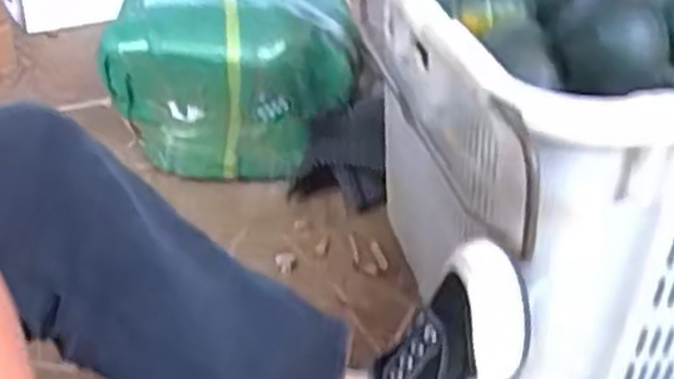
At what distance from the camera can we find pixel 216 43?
99.8 centimetres

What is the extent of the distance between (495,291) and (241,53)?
1.589 feet

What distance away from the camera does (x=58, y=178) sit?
504 mm

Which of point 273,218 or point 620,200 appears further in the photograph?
point 273,218

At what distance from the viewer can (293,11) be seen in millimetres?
1036

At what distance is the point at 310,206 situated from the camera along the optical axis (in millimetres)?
1055

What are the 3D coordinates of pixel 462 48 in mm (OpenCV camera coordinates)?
(95, -108, 634)

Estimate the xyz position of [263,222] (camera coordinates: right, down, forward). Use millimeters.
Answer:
(-94, 42, 1031)

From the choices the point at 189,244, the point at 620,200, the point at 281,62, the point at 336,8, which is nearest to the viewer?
the point at 189,244

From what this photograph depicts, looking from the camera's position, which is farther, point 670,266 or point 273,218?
point 273,218

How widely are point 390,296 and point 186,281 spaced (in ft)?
1.400

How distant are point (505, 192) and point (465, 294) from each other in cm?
8.7

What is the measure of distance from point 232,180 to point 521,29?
0.545m

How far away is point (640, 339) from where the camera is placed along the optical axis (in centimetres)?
69.4

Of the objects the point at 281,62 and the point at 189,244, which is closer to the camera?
the point at 189,244

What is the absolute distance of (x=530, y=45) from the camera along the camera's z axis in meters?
0.631

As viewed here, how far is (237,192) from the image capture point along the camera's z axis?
42.64 inches

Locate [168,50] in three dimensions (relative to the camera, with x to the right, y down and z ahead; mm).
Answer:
(-210, -173, 990)

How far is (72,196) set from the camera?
510mm

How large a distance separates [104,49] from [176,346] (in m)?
0.581

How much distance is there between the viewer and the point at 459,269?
2.158 feet

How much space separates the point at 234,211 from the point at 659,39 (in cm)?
58.2

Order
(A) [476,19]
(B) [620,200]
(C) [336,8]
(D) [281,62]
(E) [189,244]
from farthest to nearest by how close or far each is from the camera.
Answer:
(C) [336,8]
(D) [281,62]
(A) [476,19]
(B) [620,200]
(E) [189,244]
